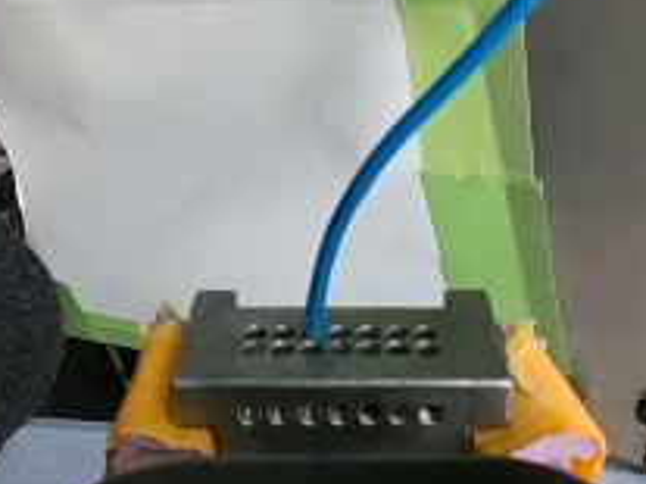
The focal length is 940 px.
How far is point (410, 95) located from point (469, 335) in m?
0.186

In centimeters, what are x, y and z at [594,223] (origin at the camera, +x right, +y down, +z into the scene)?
(9.1, -0.6, 31.6)

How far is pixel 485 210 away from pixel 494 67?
0.201 feet

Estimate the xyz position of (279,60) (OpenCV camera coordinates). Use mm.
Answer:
(-16, -64, 333)

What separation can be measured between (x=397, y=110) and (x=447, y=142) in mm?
20

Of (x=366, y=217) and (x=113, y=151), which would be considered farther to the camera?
(x=113, y=151)

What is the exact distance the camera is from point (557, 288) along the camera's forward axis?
34.5 cm

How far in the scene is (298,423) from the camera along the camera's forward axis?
13.2 cm

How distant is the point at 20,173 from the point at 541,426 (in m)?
0.410

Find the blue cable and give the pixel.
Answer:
[469,60]

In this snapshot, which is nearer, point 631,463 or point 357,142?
point 357,142

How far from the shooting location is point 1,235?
0.502 m

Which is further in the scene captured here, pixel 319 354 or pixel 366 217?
pixel 366 217

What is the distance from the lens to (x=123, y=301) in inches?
19.85

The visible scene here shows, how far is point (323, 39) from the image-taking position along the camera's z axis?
314mm

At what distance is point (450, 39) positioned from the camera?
0.289 m

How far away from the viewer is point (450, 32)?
11.32 inches

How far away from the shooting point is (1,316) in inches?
19.60
